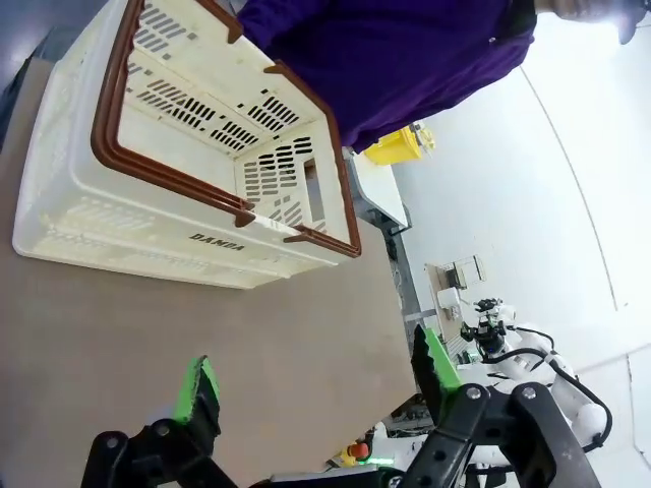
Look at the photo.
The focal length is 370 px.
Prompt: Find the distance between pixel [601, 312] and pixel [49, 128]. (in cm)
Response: Roughly 481.6 centimeters

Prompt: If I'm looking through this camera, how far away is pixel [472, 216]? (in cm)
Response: Roughly 444.0 centimeters

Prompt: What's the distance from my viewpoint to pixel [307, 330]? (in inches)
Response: Roughly 27.9 inches

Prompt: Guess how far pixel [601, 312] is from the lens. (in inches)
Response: Roughly 136.4 inches

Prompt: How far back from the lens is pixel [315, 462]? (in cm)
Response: Roughly 59.5 centimeters

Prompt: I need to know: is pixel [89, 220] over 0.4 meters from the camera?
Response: No

